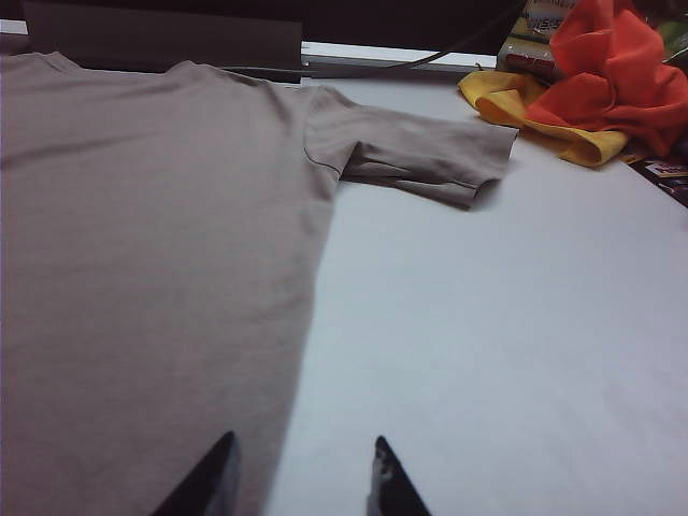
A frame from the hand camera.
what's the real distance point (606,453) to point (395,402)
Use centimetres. ~10.5 cm
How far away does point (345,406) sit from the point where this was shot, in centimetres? ~24.9 cm
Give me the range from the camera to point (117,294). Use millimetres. ~298 mm
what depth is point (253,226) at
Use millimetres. ~370 mm
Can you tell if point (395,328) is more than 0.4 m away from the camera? no
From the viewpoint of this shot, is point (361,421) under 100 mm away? no
